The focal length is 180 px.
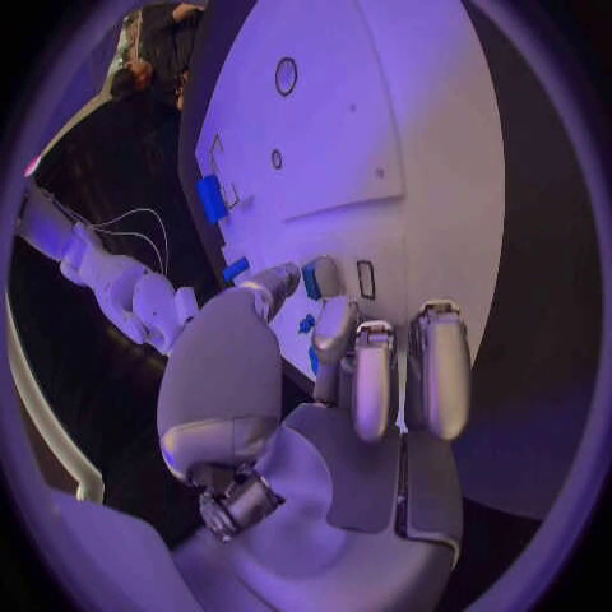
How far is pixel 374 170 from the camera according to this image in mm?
77

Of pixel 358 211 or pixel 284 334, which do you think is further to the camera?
pixel 284 334

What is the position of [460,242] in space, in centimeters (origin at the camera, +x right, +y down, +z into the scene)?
(7.7, -2.6, 6.6)

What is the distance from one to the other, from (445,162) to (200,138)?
33.2 centimetres

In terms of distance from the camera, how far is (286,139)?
0.104 m

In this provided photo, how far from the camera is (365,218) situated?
0.099 m

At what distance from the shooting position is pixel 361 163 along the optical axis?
0.080 metres

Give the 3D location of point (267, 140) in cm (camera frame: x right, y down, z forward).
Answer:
(-3.4, -10.8, 11.5)

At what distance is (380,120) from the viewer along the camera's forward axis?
62 mm

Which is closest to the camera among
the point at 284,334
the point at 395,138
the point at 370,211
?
the point at 395,138

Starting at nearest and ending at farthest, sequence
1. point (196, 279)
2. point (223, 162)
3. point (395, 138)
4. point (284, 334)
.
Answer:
point (395, 138) < point (223, 162) < point (284, 334) < point (196, 279)

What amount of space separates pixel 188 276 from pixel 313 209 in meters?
0.668

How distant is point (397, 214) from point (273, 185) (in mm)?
105

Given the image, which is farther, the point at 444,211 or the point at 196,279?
the point at 196,279

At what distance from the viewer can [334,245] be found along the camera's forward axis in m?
0.123

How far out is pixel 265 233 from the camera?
0.617ft

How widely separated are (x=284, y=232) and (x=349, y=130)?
101 millimetres

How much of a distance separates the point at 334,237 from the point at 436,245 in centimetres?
6.8

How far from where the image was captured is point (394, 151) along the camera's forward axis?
66mm

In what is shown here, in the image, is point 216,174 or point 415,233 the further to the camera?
point 216,174

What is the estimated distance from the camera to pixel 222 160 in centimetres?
16.0

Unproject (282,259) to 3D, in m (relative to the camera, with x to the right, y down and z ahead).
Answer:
(-0.028, -0.040, 0.182)

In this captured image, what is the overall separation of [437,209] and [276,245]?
15.2 cm
